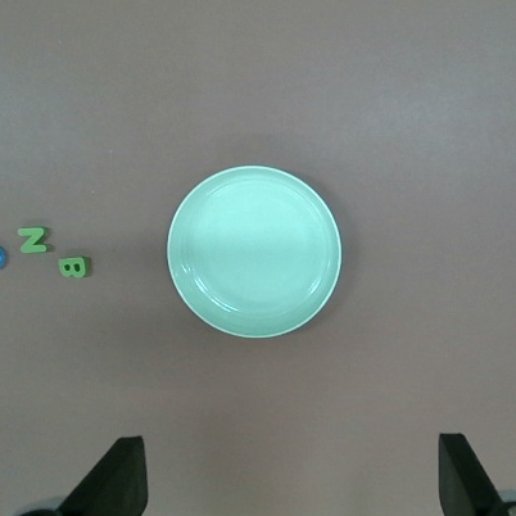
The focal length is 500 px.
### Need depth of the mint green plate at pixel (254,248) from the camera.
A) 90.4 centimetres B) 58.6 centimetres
B

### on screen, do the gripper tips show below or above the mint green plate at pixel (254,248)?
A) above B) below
B

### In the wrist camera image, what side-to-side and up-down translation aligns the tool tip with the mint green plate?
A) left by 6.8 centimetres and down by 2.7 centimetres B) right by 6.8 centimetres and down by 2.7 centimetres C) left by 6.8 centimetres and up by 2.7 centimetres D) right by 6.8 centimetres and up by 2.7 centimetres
C

